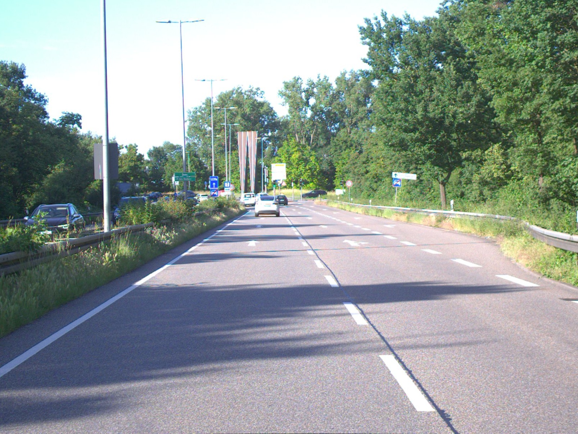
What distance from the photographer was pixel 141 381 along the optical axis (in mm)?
10173

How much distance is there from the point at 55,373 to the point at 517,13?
2855 centimetres

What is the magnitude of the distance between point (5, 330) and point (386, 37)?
56255mm

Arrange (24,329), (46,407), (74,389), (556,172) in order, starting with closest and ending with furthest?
(46,407), (74,389), (24,329), (556,172)

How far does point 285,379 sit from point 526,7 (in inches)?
1389

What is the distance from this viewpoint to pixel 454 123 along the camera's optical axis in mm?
64735

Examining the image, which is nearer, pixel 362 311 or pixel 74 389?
pixel 74 389

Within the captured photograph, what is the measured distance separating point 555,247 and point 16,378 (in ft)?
58.7

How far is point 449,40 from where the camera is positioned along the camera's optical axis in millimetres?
66875

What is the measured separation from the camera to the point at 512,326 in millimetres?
14342

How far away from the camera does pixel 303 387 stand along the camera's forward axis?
9846 millimetres

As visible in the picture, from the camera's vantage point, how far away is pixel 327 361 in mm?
11359

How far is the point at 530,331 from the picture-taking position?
13788 millimetres

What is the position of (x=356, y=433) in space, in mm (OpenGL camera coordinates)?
(433, -1380, -7940)

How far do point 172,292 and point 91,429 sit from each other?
1140 cm

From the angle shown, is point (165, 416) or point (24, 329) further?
point (24, 329)

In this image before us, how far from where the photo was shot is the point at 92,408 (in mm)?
8779

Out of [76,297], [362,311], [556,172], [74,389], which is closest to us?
[74,389]

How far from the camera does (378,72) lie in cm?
6953

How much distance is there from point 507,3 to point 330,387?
3512 centimetres

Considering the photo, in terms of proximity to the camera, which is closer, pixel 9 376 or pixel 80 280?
pixel 9 376

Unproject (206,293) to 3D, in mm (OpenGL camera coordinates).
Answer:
(-1299, -1185, -19472)

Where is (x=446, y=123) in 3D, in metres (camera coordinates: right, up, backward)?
(8.50, 5.01, -66.84)
